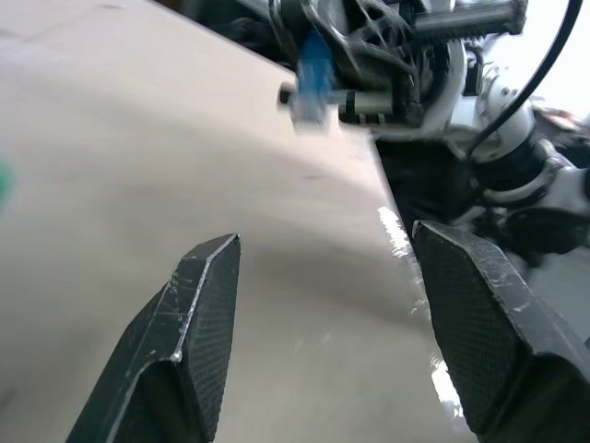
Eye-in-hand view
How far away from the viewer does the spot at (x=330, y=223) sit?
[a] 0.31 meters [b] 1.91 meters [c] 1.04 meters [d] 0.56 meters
a

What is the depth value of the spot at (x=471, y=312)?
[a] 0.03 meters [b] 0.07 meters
b

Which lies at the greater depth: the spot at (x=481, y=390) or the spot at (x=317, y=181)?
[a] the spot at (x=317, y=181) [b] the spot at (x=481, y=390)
a

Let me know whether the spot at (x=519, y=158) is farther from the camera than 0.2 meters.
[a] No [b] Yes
b

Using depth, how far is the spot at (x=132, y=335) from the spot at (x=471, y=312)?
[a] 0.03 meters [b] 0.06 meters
b

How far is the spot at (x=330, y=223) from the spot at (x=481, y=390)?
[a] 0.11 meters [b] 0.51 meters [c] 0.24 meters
c

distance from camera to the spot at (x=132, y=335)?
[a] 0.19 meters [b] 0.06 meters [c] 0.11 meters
b

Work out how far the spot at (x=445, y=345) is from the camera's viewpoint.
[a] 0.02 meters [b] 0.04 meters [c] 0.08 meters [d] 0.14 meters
c

